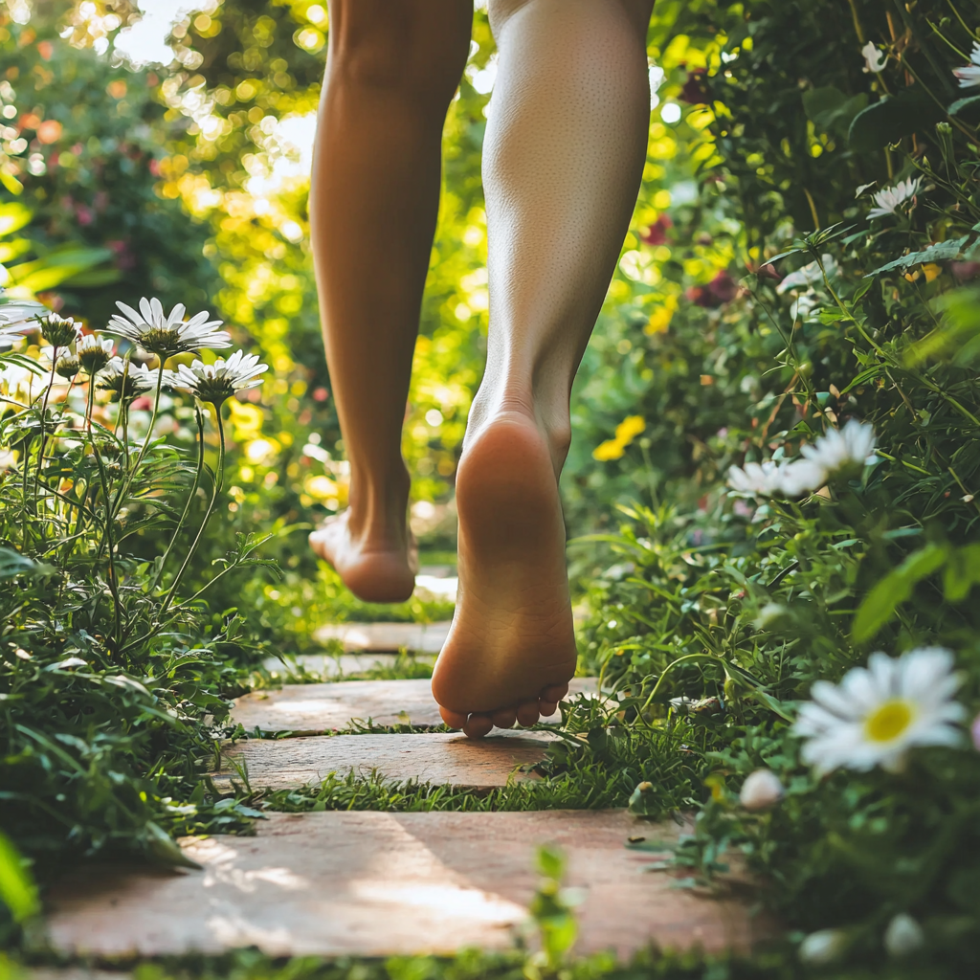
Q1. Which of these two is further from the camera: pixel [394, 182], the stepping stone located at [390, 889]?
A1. Pixel [394, 182] is more distant.

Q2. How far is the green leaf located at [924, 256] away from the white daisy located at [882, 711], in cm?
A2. ~39.2 centimetres

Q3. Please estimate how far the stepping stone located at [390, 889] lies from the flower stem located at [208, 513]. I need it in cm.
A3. That's roughly 30.3 centimetres.

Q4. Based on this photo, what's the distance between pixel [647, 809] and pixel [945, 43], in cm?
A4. Around 73.4 centimetres.

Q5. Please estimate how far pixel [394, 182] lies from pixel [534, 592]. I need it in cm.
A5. 44.2 centimetres or so.

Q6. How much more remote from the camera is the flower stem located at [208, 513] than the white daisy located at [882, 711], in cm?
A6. That's about 26.0 centimetres.

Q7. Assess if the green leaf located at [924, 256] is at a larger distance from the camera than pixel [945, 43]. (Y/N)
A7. N

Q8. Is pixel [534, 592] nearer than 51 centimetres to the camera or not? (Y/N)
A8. N

